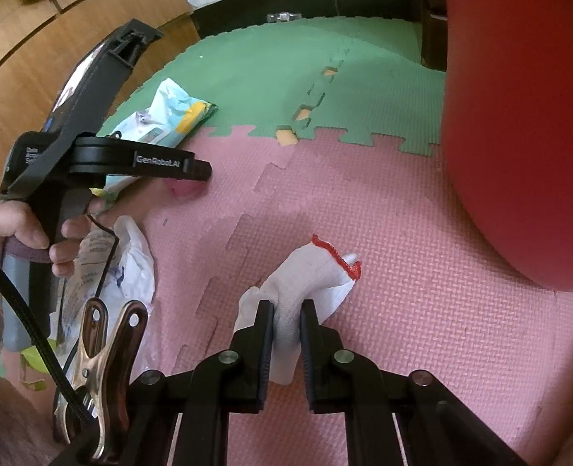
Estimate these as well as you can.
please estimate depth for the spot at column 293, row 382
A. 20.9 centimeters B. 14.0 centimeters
B
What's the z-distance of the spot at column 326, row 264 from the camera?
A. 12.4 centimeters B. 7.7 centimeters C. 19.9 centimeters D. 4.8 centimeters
A
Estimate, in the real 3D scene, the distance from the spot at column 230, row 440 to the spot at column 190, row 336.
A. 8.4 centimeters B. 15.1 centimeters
A
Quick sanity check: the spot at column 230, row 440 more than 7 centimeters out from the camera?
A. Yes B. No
A
